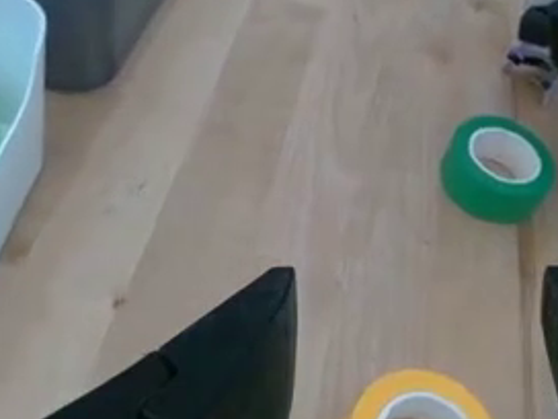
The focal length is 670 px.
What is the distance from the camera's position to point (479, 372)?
0.990ft

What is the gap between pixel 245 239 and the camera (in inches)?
13.00

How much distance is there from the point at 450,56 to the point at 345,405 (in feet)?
0.87

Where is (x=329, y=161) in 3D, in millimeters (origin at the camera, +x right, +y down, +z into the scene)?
(29, -27, 371)

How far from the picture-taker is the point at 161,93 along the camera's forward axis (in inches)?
15.15

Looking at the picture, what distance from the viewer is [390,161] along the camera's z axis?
0.38 meters

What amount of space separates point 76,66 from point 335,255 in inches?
6.66

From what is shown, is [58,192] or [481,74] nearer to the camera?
[58,192]

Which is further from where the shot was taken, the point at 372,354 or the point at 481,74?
the point at 481,74

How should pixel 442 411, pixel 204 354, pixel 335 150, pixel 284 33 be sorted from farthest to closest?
pixel 284 33
pixel 335 150
pixel 442 411
pixel 204 354

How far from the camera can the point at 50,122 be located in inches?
14.14

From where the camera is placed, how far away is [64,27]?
338mm

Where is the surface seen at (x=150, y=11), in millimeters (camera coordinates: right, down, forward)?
(-78, -122, 414)

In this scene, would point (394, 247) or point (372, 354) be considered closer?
point (372, 354)

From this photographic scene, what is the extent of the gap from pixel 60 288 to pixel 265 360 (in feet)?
0.77

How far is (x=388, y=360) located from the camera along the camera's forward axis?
0.30m

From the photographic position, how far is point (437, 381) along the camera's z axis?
0.27 metres

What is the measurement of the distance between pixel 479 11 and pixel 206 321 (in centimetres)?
46.4

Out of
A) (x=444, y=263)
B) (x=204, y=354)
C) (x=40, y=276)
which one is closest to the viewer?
(x=204, y=354)

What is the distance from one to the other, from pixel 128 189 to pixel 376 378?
0.15 m

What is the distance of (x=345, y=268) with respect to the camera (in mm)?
328

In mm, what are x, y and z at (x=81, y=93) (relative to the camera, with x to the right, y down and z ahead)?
(-107, -64, 375)

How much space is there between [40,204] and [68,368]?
0.09m
